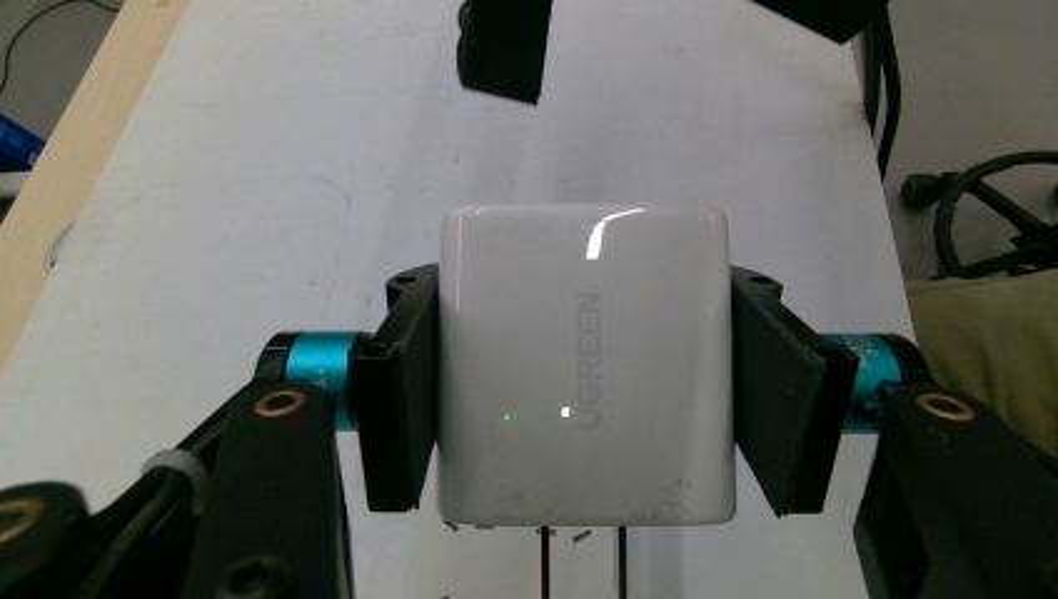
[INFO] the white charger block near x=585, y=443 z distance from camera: 0.093 m.
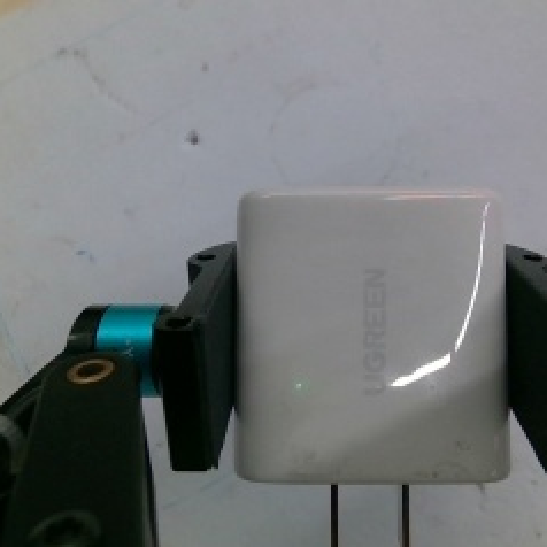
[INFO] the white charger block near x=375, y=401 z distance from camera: 0.093 m.
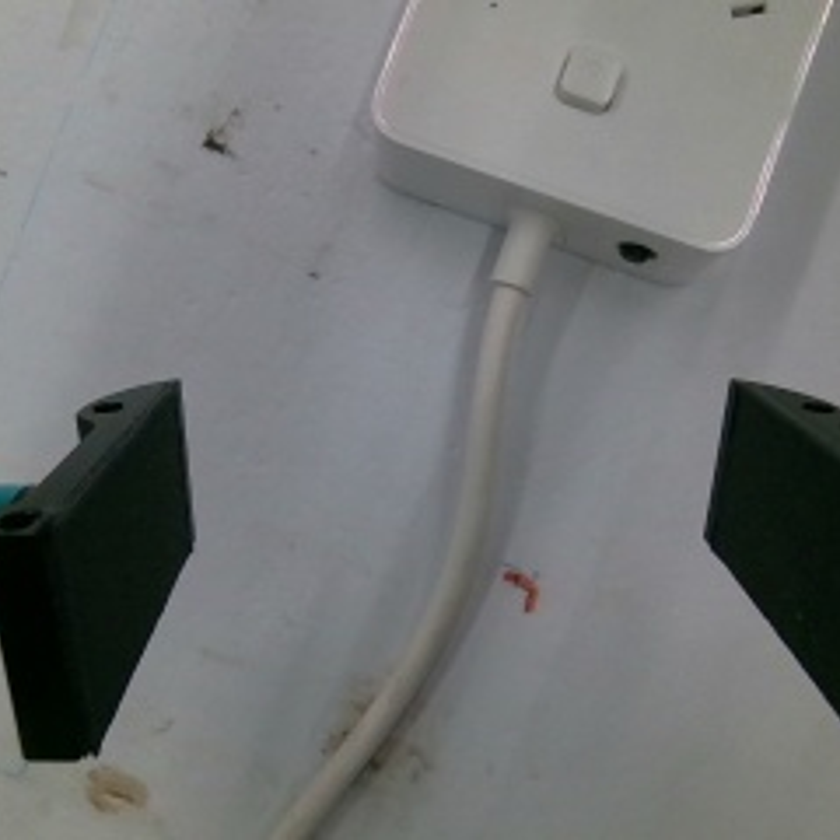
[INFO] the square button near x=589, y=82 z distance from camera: 0.160 m.
